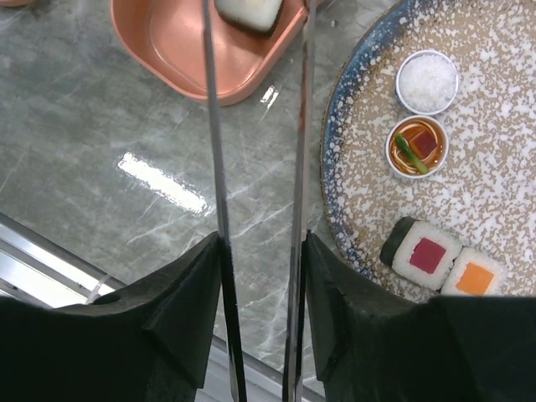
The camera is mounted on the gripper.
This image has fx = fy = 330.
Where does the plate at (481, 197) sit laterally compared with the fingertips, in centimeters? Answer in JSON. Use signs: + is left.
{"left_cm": -16.2}
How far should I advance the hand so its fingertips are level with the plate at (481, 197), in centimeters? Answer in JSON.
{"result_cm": 8.1}
